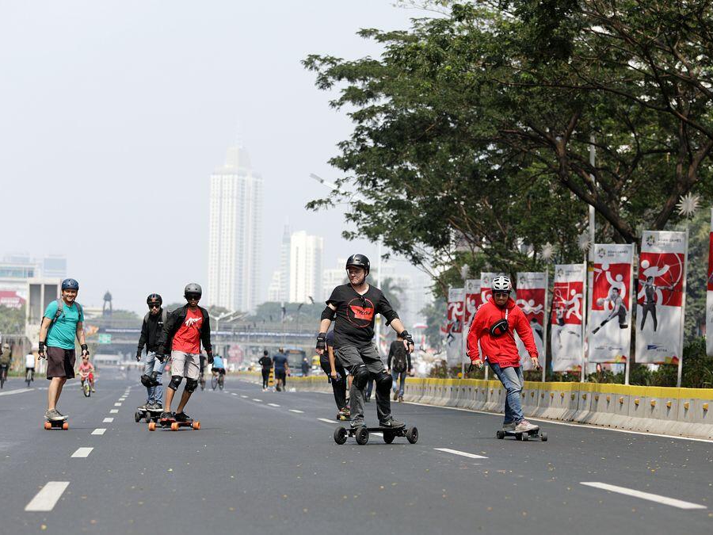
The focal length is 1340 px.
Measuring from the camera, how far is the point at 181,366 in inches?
710

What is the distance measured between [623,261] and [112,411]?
10.1m

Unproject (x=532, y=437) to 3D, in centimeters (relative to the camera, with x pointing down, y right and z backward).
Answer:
(211, 219, -1668)

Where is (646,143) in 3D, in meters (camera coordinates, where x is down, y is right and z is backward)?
(-3.37, 7.87, -36.47)

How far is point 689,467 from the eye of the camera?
12.2m

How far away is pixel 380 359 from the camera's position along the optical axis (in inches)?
587

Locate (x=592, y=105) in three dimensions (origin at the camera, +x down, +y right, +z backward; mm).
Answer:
(-3615, 5271, -30103)

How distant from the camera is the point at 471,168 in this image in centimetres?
3589

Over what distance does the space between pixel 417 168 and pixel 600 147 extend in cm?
1047

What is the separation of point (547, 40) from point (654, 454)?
11928 millimetres

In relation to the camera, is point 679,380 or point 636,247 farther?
point 636,247

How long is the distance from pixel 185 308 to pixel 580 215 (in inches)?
1036

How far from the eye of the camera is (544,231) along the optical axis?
139ft

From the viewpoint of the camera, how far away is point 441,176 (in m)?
41.0

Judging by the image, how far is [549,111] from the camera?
101ft

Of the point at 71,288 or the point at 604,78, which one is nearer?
the point at 71,288

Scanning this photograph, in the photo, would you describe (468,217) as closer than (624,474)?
No

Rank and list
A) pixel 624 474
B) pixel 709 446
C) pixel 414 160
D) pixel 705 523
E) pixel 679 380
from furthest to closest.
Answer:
pixel 414 160
pixel 679 380
pixel 709 446
pixel 624 474
pixel 705 523

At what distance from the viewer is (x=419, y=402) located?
3798cm

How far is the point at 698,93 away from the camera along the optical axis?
29.6 metres

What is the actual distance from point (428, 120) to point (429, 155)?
1.44 m

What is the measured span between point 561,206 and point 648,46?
1737cm

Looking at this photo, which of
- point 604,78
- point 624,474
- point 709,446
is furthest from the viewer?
point 604,78
